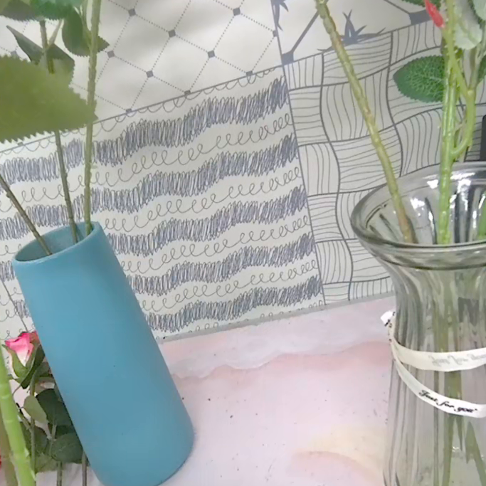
For the blue vase, the width is 0.084 m.
